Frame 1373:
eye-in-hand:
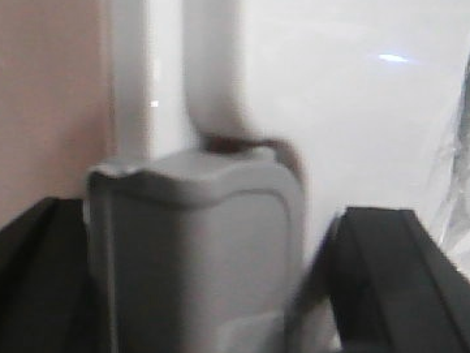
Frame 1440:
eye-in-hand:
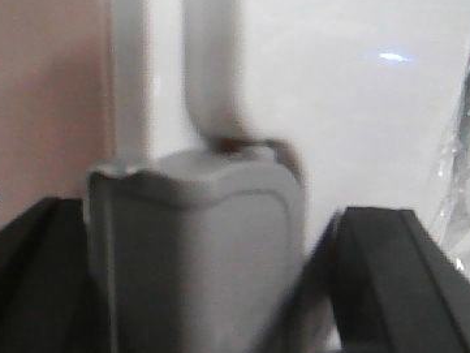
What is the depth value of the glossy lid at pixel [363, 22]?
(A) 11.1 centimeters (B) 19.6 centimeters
(A) 11.1 centimeters
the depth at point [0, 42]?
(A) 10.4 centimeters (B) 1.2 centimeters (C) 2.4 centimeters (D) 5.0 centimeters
(A) 10.4 centimeters
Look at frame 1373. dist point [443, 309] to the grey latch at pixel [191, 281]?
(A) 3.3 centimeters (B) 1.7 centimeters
(A) 3.3 centimeters
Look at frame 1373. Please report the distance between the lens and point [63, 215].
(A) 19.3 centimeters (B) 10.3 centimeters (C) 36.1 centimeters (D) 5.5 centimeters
(B) 10.3 centimeters
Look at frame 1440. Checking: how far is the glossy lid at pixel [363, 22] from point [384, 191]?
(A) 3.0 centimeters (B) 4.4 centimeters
(B) 4.4 centimeters
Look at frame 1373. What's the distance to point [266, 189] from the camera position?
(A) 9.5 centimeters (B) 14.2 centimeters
(A) 9.5 centimeters
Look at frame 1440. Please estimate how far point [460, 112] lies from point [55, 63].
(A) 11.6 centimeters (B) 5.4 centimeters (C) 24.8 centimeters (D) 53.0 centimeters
(A) 11.6 centimeters
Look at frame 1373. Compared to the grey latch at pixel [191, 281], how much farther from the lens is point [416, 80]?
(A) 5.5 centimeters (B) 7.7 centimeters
(A) 5.5 centimeters
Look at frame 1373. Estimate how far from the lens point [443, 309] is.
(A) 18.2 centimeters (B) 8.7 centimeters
(B) 8.7 centimeters
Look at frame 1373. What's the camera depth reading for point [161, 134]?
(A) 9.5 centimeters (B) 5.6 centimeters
(A) 9.5 centimeters
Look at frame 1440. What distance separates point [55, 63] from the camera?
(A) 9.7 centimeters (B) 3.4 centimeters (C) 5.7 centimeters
(A) 9.7 centimeters
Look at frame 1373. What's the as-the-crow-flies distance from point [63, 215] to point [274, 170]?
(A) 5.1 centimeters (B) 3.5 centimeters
(B) 3.5 centimeters
